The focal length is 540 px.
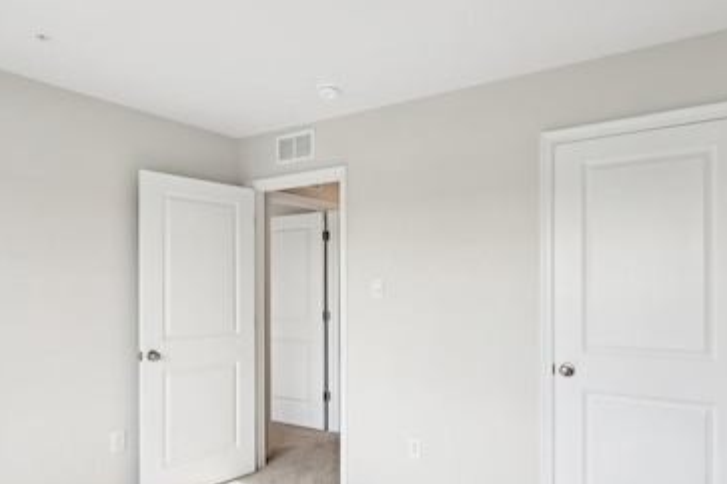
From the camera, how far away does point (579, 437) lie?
2488 millimetres

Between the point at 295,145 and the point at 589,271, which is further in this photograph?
the point at 295,145

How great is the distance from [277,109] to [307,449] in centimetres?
270

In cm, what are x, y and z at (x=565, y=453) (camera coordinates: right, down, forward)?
(99, 104, 251)

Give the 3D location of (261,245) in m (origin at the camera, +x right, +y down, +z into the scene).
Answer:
(-0.75, 0.04, 4.04)

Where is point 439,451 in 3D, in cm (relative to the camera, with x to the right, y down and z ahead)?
(43, 118, 292)

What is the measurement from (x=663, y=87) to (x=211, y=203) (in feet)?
8.77

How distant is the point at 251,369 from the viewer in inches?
150

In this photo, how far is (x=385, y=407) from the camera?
3150 millimetres

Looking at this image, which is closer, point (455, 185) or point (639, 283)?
point (639, 283)

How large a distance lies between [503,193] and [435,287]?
2.06ft

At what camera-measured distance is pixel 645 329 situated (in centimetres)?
236

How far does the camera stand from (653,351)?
2.34 meters

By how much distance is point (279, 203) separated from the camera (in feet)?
15.6

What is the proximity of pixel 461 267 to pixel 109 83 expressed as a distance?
213 cm

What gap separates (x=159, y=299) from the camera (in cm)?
332

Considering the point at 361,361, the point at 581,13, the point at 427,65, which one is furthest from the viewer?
the point at 361,361

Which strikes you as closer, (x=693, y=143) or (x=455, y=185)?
(x=693, y=143)

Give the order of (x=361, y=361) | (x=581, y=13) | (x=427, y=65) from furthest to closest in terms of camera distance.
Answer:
(x=361, y=361) > (x=427, y=65) > (x=581, y=13)

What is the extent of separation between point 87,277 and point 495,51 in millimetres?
2491

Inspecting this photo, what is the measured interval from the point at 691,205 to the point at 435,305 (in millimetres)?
1330

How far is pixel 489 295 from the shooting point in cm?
281

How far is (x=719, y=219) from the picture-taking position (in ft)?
7.32
